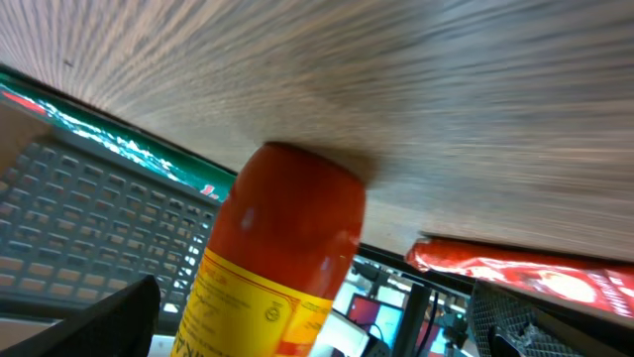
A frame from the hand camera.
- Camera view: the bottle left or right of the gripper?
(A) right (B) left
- (B) left
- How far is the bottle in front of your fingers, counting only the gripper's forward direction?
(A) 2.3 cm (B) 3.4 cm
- (A) 2.3 cm
